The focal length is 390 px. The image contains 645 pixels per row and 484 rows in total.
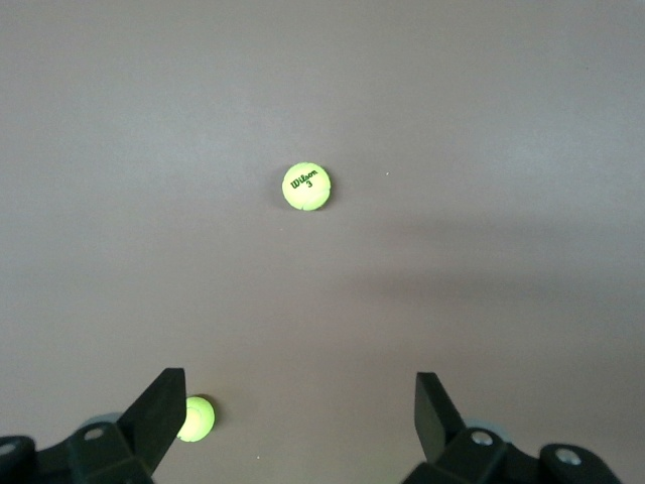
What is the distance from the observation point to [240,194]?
60.5 cm

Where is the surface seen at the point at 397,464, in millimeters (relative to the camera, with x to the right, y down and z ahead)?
(124, 376, 669)

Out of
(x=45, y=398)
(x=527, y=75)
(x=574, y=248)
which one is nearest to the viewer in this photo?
(x=527, y=75)

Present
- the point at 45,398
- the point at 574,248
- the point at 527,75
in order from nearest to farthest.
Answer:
the point at 527,75, the point at 574,248, the point at 45,398

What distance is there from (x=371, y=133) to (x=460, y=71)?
0.156 metres

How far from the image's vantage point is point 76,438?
3.96 inches

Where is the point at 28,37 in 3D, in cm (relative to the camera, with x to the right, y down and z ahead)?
(-44.1, -31.0, 57.7)

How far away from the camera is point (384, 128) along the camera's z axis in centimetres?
58.2

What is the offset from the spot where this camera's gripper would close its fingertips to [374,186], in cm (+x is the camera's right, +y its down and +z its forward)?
(8.5, -15.4, 43.2)

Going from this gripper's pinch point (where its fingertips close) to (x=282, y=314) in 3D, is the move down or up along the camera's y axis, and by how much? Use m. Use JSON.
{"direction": "down", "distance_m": 0.047}

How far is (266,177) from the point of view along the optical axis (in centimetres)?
59.9

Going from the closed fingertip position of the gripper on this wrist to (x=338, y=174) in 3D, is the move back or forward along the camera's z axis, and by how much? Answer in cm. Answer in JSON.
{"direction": "forward", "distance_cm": 43.1}

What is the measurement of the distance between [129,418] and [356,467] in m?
0.659

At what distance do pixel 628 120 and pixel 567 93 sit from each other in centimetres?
9.9

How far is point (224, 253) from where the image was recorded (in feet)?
2.035

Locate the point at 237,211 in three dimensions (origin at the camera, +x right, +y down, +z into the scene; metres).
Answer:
(-0.138, -0.055, 0.609)

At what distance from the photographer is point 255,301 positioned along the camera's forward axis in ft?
2.072

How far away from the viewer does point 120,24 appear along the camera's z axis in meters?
0.571

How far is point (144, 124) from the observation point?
592 millimetres

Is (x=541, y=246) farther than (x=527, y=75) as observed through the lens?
Yes

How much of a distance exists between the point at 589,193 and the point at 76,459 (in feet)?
2.257

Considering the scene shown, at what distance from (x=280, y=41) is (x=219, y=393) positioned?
1.862ft

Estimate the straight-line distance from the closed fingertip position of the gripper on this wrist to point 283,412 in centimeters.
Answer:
54.7

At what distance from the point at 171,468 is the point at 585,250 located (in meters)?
0.783

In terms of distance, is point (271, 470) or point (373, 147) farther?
point (271, 470)

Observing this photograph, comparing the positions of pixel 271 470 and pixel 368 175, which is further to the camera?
pixel 271 470

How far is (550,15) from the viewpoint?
1.807 ft
